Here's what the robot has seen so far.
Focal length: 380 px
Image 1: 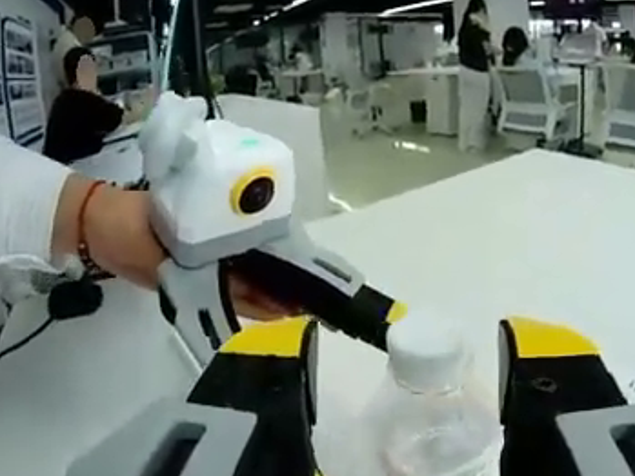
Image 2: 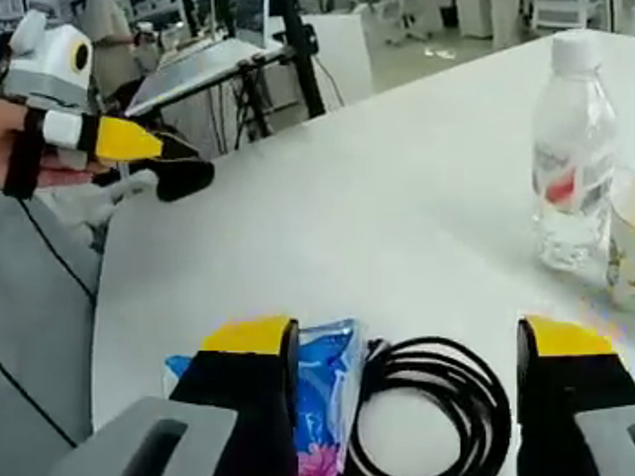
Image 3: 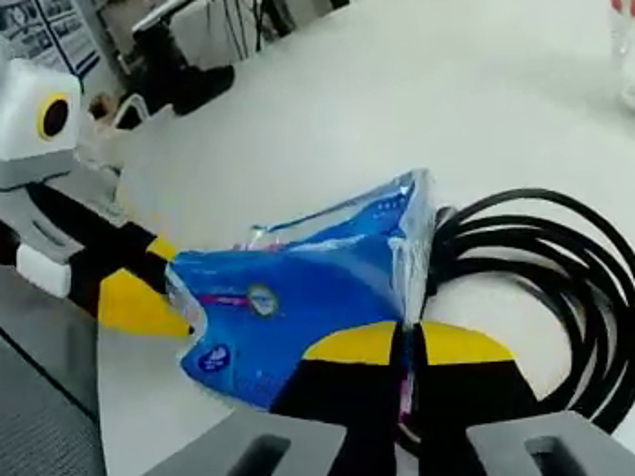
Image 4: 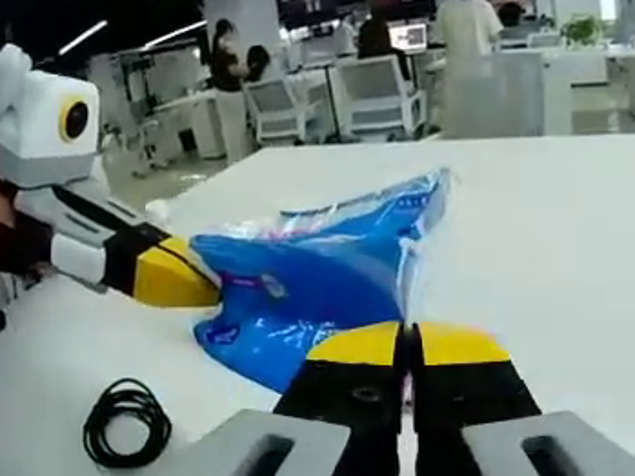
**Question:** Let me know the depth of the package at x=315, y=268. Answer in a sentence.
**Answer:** Measured from the camera, the package at x=315, y=268 is 0.15 m away.

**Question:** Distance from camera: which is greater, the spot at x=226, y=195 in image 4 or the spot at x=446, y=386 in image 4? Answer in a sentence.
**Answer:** Between the spot at x=226, y=195 in image 4 and the spot at x=446, y=386 in image 4, the greater distance from the camera belongs to the spot at x=226, y=195 in image 4.

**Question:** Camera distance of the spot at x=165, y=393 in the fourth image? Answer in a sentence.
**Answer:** Seen from the camera, the spot at x=165, y=393 in the fourth image lies at a depth of 0.40 m.

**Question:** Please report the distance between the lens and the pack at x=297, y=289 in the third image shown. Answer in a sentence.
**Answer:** From where the picture was taken, the pack at x=297, y=289 in the third image shown is about 0.16 m away.

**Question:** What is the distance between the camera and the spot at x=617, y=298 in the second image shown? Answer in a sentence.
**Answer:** The picture puts the spot at x=617, y=298 in the second image shown at a depth of 0.20 m.

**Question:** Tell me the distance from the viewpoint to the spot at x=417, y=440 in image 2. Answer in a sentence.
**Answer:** The estimated depth of the spot at x=417, y=440 in image 2 from the camera is 0.20 m.

